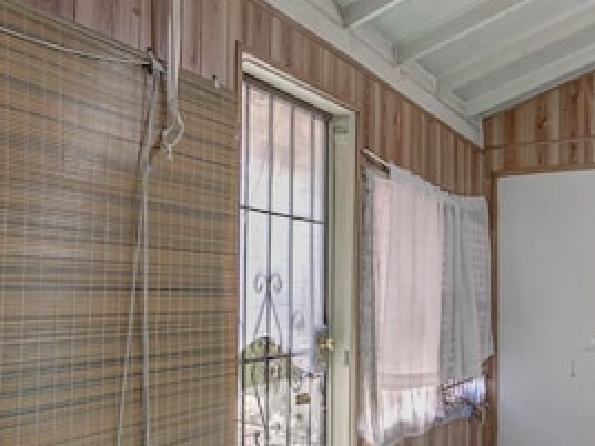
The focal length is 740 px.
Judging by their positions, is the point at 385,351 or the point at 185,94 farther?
the point at 385,351

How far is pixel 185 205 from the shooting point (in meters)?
2.03

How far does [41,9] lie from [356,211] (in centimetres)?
180

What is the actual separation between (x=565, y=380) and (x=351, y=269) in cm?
257

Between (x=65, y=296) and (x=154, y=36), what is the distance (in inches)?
29.5

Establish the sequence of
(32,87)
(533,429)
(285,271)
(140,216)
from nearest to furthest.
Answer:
(32,87) → (140,216) → (285,271) → (533,429)

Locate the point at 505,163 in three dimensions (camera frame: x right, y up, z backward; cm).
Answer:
(145, 41, -524)

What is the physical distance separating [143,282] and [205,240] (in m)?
0.33

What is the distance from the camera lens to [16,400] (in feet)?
4.87

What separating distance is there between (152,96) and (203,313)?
2.03 feet

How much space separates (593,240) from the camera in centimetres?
495

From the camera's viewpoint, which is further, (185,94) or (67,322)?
(185,94)

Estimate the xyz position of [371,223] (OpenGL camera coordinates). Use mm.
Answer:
(323, -6, -3240)

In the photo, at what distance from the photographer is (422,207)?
12.3 feet

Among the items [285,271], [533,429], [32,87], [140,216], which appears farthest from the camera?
[533,429]

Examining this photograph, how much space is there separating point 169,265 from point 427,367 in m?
2.08

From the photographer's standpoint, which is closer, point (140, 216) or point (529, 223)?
point (140, 216)

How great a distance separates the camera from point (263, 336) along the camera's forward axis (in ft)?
8.68

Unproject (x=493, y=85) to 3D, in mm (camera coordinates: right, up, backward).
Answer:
(1212, 838, -4666)

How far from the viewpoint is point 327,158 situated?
319 centimetres

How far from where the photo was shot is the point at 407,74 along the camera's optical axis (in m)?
3.79

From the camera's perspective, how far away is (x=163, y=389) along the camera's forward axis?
1.91 meters

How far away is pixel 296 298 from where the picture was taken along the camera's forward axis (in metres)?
2.90
